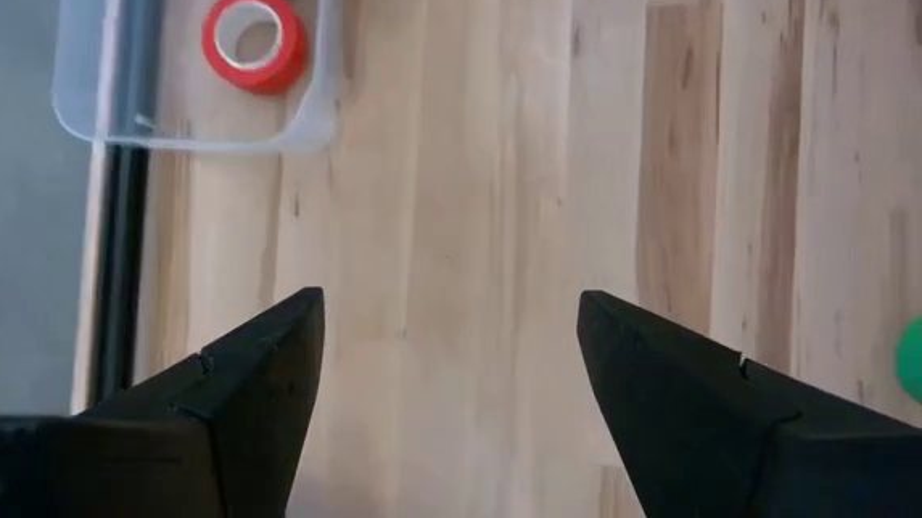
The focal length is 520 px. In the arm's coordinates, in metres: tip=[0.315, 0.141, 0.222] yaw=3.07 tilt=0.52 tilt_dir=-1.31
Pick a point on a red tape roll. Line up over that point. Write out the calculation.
Red tape roll: at (251, 5)
Spot straight below the gripper: (493, 314)
Error right in the picture: about -0.142 m
Error up in the picture: about 0.188 m
Picture right, in the arm's axes = (cos(yaw), sin(yaw)) = (cos(3.07), sin(3.07)) = (-0.997, 0.072)
Picture up, in the arm's axes = (-sin(yaw), cos(yaw)) = (-0.072, -0.997)
Move = error right * picture right + error up * picture up = -0.142 * (-0.997, 0.072) + 0.188 * (-0.072, -0.997) = (0.128, -0.198) m
Goal = tip + move = (0.315, 0.141) + (0.128, -0.198) = (0.443, -0.057) m
Length of the move = sqrt(0.128^2 + (-0.198)^2) = 0.236 m
Lined up to begin with (within 0.02 m)? 0.236 >= 0.02, so no
